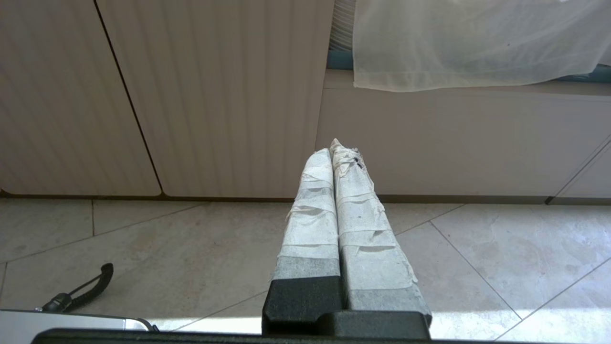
How far is pixel (226, 227) located from the cabinet door at pixel (219, 95), in inches? Digits only. Answer: 15.4
Find the depth of pixel (465, 140). In inches, please. Digits only. Answer: 32.1
Checking: how far is the cabinet door at pixel (219, 95) from my camera right now, in inches? Digits only. Answer: 26.2
in the picture how much farther away pixel (135, 216) is than pixel (197, 82)
In inches, please. Digits only. Answer: 9.5
